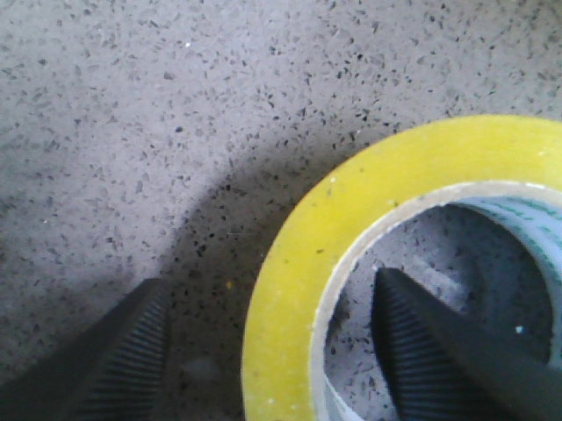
farther of the tape at (290, 290) and the speckled desk at (133, 105): The speckled desk
camera depth of point (372, 362): 14.9 centimeters
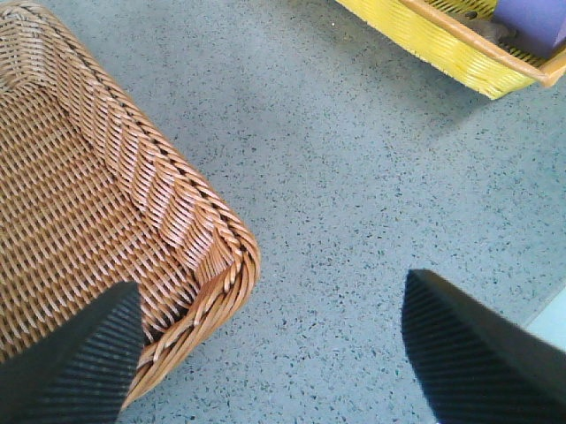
camera depth of the purple block at (535, 17): 36.1 centimeters
